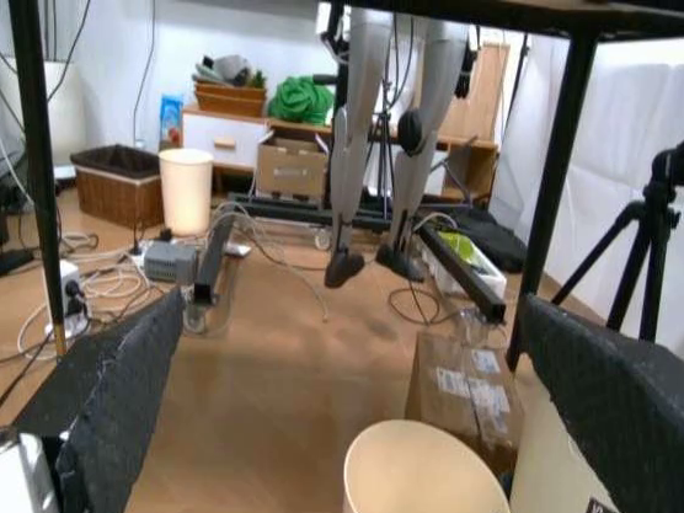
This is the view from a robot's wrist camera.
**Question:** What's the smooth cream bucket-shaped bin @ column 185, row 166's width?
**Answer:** 0.21 m

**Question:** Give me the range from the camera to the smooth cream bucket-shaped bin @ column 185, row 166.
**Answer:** 1.76 m

